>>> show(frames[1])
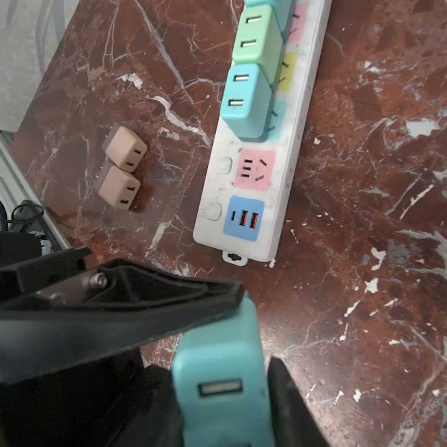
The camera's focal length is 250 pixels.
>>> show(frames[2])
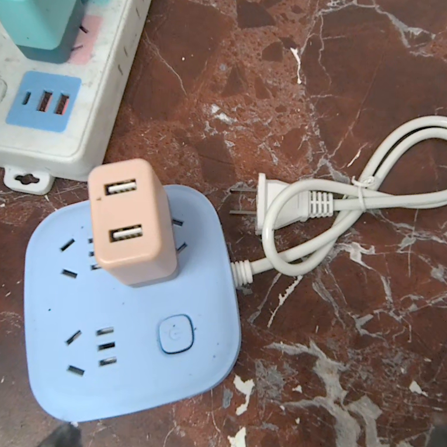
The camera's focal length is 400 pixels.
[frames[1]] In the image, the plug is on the left.
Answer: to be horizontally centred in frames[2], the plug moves right.
